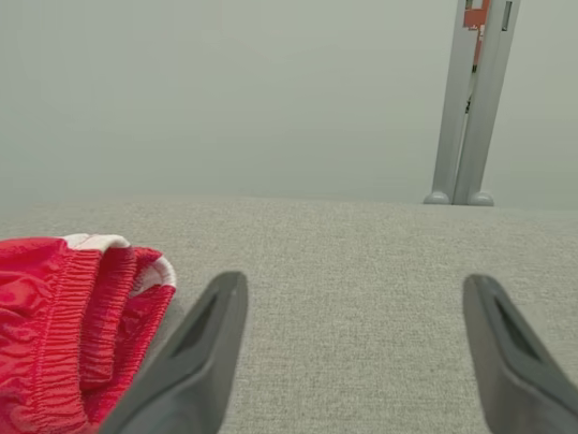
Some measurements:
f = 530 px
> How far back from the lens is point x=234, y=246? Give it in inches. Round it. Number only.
14
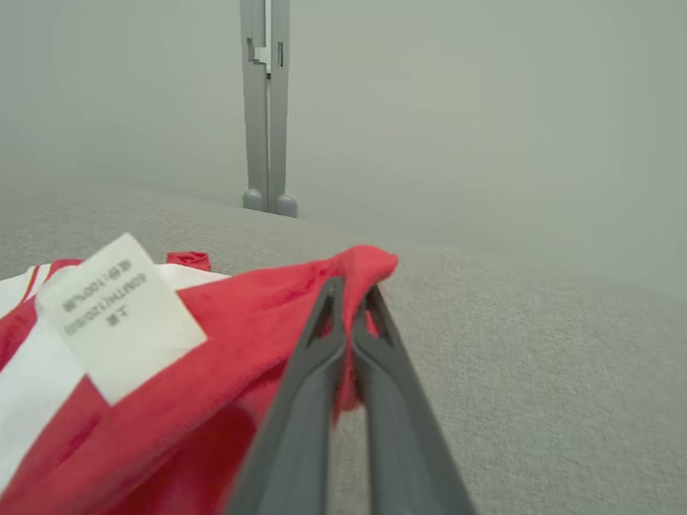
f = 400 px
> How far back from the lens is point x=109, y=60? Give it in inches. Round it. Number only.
26
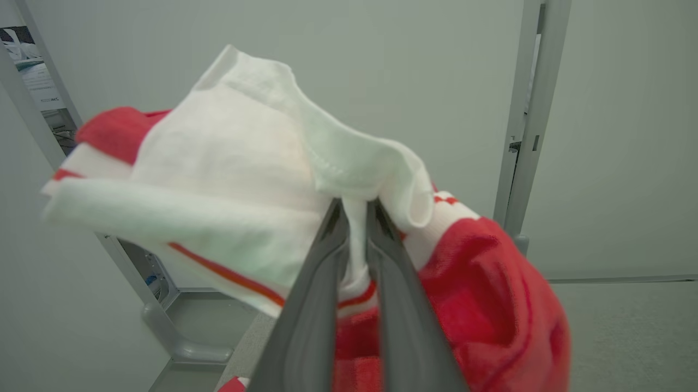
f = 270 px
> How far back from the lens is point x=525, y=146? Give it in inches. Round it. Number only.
21
